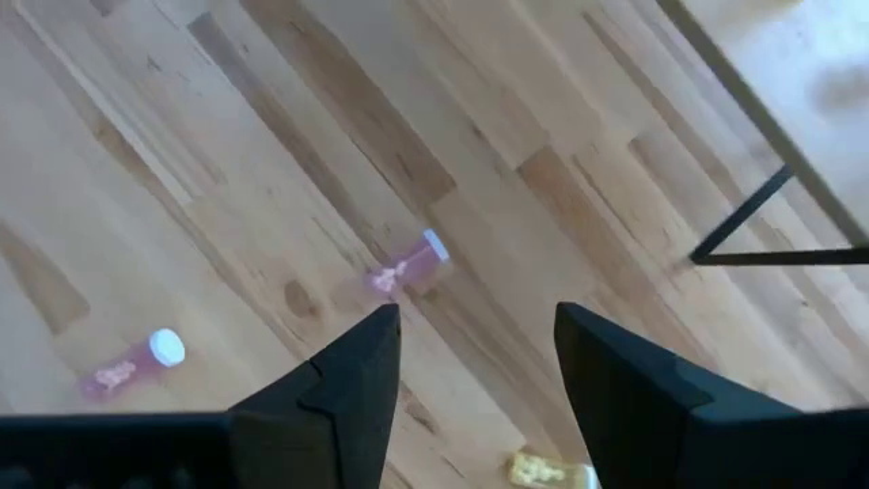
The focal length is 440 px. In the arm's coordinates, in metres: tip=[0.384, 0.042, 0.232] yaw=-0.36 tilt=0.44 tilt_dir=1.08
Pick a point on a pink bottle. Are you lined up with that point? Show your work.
Pink bottle: pixel (155, 355)
Going straight down, the gripper lands at: (438, 292)
Error right in the picture: about -0.202 m
Error up in the picture: about -0.043 m
Picture right, in the arm's axes = (cos(yaw), sin(yaw)) = (cos(-0.36), sin(-0.36)) = (0.936, -0.352)
Picture up, in the arm's axes = (-sin(yaw), cos(yaw)) = (0.352, 0.936)
Move = error right * picture right + error up * picture up = -0.202 * (0.936, -0.352) + (-0.043) * (0.352, 0.936) = (-0.204, 0.031) m
Goal = tip + move = (0.384, 0.042) + (-0.204, 0.031) = (0.180, 0.073) m
Length of the move = sqrt((-0.204)^2 + 0.031^2) = 0.206 m
Lined up (within 0.02 m)? 0.206 >= 0.02, so no
